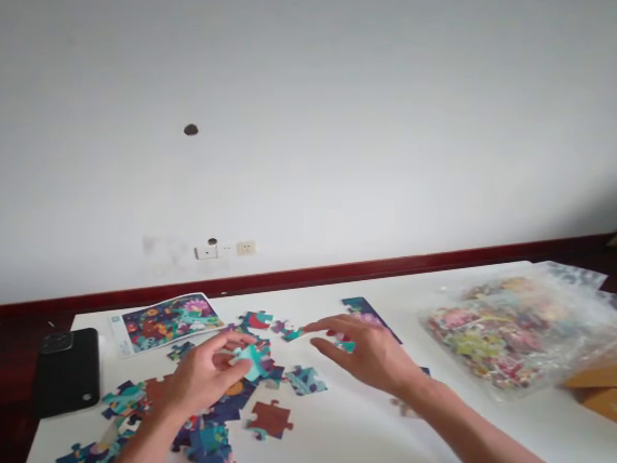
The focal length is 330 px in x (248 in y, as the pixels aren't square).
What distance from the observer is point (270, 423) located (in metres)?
0.360

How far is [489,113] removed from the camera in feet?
4.960

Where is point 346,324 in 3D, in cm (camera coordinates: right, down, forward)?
(4.7, 15.0, 40.7)

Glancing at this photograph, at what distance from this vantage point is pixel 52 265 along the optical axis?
1.284 metres

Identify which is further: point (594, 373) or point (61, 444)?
point (594, 373)

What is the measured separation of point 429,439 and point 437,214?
53.96 inches

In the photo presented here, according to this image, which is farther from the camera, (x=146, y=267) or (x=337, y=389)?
(x=146, y=267)

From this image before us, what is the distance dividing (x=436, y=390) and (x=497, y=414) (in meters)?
0.153

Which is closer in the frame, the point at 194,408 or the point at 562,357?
the point at 194,408

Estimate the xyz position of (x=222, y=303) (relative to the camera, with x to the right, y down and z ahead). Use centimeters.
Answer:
(-15.5, 17.2, 57.4)

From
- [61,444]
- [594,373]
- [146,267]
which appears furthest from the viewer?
[146,267]

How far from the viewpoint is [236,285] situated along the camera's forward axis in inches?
63.09

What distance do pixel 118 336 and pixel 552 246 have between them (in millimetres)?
2253

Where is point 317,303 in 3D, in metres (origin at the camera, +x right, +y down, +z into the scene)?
(0.016, 0.170, 0.595)

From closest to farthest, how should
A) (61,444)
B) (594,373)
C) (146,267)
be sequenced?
(61,444)
(594,373)
(146,267)

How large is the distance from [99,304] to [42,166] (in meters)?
0.929

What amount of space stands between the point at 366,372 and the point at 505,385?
0.213 metres

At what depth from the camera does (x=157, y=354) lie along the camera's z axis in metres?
0.446

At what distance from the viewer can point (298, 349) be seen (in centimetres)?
48.3

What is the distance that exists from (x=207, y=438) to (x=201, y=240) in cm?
114.6

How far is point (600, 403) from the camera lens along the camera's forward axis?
1.404ft

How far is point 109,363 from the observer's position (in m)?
0.420

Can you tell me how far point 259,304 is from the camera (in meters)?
0.579
